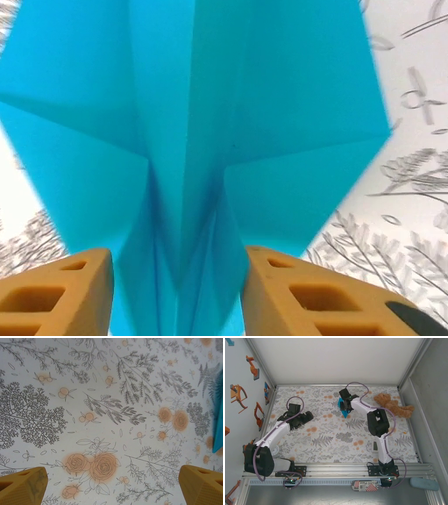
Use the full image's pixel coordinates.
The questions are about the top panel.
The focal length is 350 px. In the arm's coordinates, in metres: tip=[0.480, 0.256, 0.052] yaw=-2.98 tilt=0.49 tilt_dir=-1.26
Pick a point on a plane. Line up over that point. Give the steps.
Plane: at (191, 78)
Spot straight below the gripper: (180, 247)
Gap right in the image ≈ 0.003 m
Gap up in the image ≈ 0.052 m
Image right, in the arm's axes = (cos(yaw), sin(yaw)) = (cos(-2.98), sin(-2.98)) = (-0.987, -0.161)
Image up, in the arm's axes = (-sin(yaw), cos(yaw)) = (0.161, -0.987)
Move = gap right × image right + gap up × image up = 0.003 × (-0.987, -0.161) + 0.052 × (0.161, -0.987) = (0.005, -0.052) m
Target = tip + move = (0.480, 0.256) + (0.005, -0.052) = (0.485, 0.204) m
Distance to move = √(0.005² + (-0.052)²) = 0.052 m
Already lined up (within 0.02 m)? 0.052 ≥ 0.02, so no
